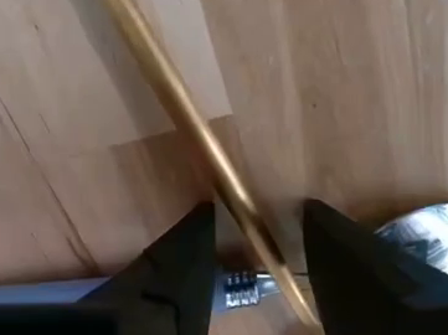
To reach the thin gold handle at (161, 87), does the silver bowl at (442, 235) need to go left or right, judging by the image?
Left
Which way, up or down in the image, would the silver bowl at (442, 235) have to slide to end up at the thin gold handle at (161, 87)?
Up
